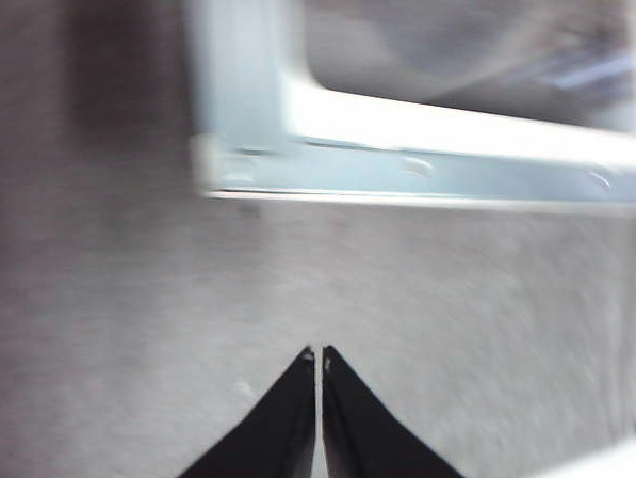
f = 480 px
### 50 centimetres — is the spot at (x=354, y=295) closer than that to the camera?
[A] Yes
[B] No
A

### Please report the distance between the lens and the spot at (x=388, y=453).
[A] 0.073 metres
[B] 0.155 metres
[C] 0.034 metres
A

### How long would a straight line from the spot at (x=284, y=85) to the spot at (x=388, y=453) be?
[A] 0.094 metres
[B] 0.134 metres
B

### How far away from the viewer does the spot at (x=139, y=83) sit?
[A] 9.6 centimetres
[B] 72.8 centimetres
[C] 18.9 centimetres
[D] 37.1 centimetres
C

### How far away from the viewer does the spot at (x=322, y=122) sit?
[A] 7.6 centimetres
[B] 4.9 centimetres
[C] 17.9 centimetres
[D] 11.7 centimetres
C

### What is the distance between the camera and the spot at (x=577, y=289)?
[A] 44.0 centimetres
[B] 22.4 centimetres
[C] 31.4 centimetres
C

